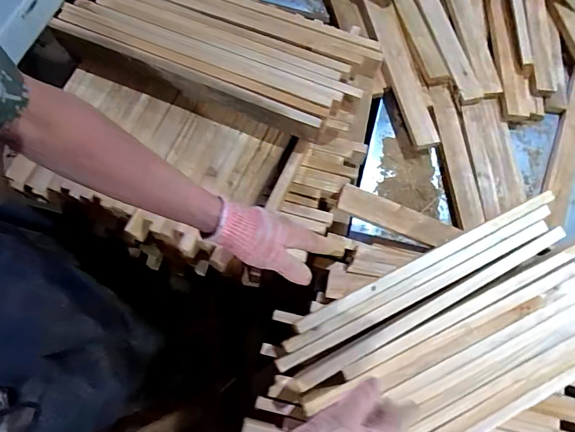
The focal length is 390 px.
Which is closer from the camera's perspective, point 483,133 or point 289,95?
point 289,95

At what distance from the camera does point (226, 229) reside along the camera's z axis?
0.459 m

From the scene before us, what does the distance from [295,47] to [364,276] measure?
0.412m

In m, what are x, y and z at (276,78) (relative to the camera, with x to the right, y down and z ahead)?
(-0.019, -0.231, 0.651)

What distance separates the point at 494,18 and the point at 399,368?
0.848 meters

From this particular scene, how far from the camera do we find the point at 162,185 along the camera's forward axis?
432mm

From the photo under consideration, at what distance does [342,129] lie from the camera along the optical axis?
0.737 m

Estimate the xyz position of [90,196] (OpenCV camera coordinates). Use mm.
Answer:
(-311, -30, 613)

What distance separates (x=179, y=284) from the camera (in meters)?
1.398

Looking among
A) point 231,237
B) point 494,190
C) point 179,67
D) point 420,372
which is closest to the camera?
point 231,237

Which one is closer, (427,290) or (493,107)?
(427,290)

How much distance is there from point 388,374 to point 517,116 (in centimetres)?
63.7

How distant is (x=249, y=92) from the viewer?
63.7 centimetres

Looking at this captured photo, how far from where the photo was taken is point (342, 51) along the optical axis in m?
0.676

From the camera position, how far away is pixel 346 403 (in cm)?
43.7

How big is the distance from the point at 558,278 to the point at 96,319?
74.0 centimetres

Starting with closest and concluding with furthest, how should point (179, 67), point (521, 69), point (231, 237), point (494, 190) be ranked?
point (231, 237)
point (179, 67)
point (494, 190)
point (521, 69)

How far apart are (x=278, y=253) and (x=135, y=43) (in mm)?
456

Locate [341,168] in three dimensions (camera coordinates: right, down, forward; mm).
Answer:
(99, -87, 709)

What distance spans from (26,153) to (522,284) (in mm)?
708

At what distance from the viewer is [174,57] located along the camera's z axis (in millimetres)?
651

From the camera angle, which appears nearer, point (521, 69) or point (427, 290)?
point (427, 290)

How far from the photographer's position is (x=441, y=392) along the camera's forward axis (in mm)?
578
